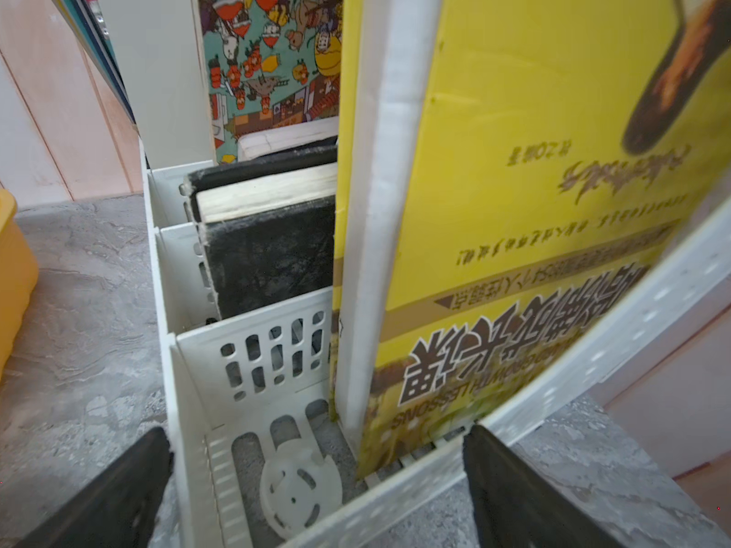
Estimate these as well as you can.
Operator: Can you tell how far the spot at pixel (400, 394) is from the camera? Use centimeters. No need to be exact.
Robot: It's roughly 13 centimeters from the lens.
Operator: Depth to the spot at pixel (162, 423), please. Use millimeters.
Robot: Somewhere near 178 millimeters.
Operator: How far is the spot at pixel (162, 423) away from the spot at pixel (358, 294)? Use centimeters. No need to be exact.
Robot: Somewhere around 17 centimeters.
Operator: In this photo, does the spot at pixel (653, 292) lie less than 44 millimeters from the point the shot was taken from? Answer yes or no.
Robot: no
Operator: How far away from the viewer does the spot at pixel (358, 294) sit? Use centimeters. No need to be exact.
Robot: I'd say 10 centimeters.
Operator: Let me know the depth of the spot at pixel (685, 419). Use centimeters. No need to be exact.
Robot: It's about 23 centimeters away.
